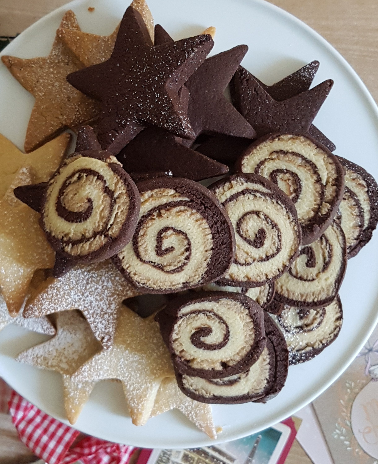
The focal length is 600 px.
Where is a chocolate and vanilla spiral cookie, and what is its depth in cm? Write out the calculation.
Pixel: (177, 238)
Edges: (149, 292), (203, 186)
Span in pixels = sqrt((203 - 149)**2 + (292 - 186)**2) = 119 px
Actual span ~ 5.7 cm
Distance = focal length * actual span / span in pixels = 600 * 5.7 / 119 = 28.7 cm
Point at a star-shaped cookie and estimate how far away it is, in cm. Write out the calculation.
Pixel: (140, 83)
Edges: (99, 140), (197, 35)
Span in pixels = sqrt((197 - 99)**2 + (140 - 35)**2) = 144 px
Actual span ~ 6.9 cm
Distance = focal length * actual span / span in pixels = 600 * 6.9 / 144 = 28.8 cm
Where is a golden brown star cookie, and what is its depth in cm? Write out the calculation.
Pixel: (126, 367)
Edges: (70, 419), (159, 334)
Span in pixels = sqrt((159 - 70)**2 + (419 - 334)**2) = 123 px
Actual span ~ 6.5 cm
Distance = focal length * actual span / span in pixels = 600 * 6.5 / 123 = 31.7 cm
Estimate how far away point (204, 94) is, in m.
0.306
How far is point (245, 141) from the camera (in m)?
0.316
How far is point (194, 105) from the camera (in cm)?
30.7
